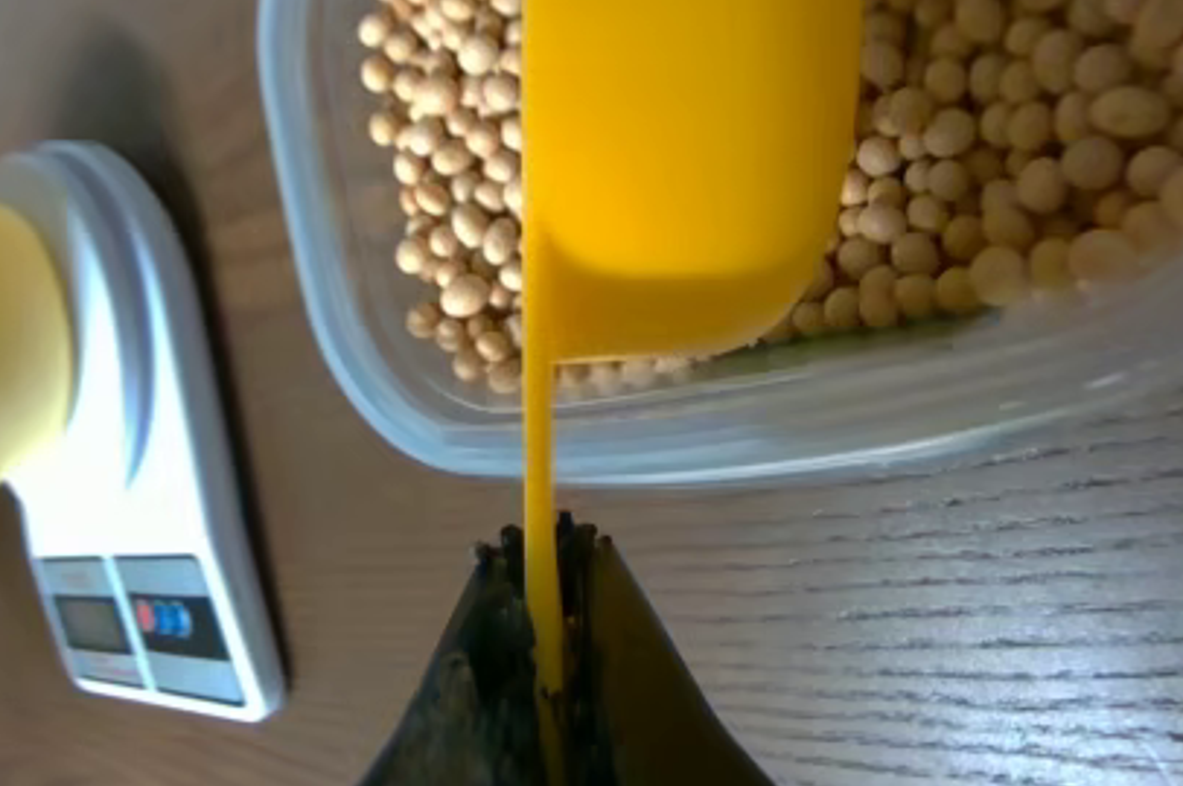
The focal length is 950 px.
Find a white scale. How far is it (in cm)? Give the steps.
Pixel: (141, 554)
Endpoints: (47, 144), (175, 709)
Apparent span = √((175 − 47)² + (709 − 144)²) = 579 px
Actual span ≈ 21.7 cm
Distance = focal length × actual span ÷ apparent span = 950 × 21.7 ÷ 579 = 35.6 cm
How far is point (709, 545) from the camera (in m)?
0.214
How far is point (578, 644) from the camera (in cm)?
7.3
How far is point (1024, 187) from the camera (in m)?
0.119
